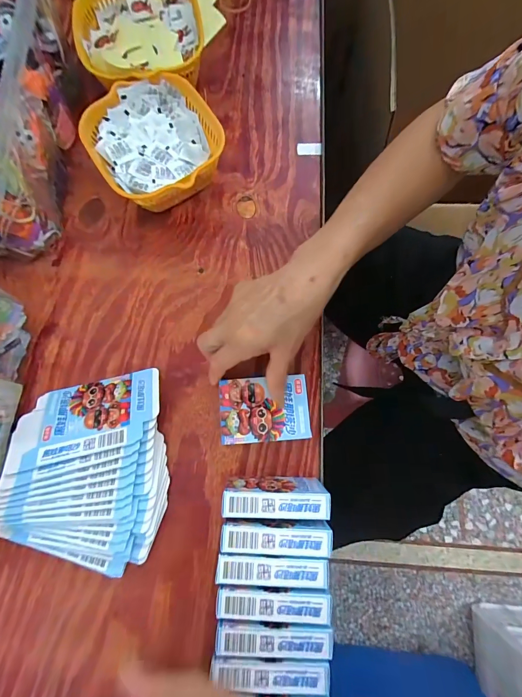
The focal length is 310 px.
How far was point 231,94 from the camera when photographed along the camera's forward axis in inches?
16.71

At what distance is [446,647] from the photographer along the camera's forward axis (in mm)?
851

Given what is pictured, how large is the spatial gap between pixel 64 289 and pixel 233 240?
0.681ft

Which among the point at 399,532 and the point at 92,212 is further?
the point at 399,532

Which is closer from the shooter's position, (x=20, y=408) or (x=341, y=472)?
(x=20, y=408)

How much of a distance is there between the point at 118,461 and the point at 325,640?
22.9cm

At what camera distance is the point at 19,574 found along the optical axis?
311 millimetres

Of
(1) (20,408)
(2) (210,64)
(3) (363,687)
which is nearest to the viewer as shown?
(1) (20,408)

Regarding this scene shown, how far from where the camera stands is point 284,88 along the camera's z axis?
43.1 cm

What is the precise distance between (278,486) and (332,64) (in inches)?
34.14

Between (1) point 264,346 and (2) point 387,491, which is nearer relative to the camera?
(1) point 264,346

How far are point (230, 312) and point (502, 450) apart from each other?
0.253 m

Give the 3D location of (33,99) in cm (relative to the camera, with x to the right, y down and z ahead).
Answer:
(-23.8, -26.0, 32.7)

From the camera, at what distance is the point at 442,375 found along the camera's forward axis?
0.360 m

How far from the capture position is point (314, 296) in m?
0.269

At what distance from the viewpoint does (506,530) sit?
911 mm

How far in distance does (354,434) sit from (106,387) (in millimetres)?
379

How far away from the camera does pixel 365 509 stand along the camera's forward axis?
469mm

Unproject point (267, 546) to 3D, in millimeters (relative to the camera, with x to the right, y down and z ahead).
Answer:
(6, 164, 260)

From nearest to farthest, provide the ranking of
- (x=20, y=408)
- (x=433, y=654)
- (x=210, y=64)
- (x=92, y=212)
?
(x=20, y=408) → (x=92, y=212) → (x=210, y=64) → (x=433, y=654)

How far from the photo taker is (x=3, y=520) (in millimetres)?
290

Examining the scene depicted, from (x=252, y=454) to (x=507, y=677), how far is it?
96.2cm

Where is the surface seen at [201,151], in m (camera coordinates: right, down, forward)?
(-0.072, -0.237, 0.378)
